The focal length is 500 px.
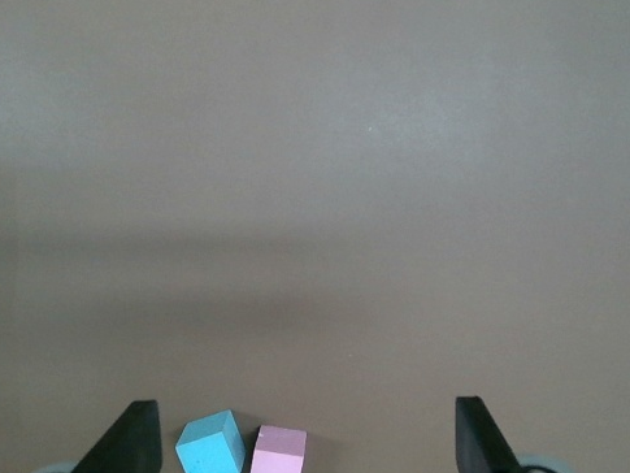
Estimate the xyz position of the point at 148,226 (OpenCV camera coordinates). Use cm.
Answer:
(-20.2, -1.2, 62.4)

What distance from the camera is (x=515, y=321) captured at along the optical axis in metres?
0.624

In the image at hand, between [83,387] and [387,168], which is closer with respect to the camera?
[387,168]

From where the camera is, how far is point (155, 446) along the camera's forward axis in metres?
0.152

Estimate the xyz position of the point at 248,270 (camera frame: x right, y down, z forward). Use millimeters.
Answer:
(-81, 42, 627)

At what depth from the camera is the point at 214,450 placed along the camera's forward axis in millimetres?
600

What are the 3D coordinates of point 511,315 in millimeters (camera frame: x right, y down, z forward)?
(247, 99, 623)

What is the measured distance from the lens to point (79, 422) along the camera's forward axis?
2.180ft

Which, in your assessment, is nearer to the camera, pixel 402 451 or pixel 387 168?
pixel 387 168

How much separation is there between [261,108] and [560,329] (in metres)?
0.463

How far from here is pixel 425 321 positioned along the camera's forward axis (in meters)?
0.628

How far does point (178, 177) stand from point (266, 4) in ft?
0.752

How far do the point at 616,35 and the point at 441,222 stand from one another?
1.000 ft

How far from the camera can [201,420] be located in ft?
2.132

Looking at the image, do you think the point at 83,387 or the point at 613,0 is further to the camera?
the point at 83,387

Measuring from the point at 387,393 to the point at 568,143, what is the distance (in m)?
0.383

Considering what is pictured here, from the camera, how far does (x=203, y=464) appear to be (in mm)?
603

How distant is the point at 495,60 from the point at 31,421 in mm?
735

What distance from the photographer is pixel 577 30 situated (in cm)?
57.0

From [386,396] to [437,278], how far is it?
0.545ft

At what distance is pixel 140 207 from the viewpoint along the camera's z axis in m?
0.621
